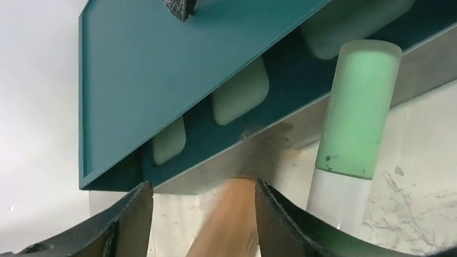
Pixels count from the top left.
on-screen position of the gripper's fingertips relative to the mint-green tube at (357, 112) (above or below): below
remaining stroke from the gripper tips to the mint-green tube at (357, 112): 38 mm
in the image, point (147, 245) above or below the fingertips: below
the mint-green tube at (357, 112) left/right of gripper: right
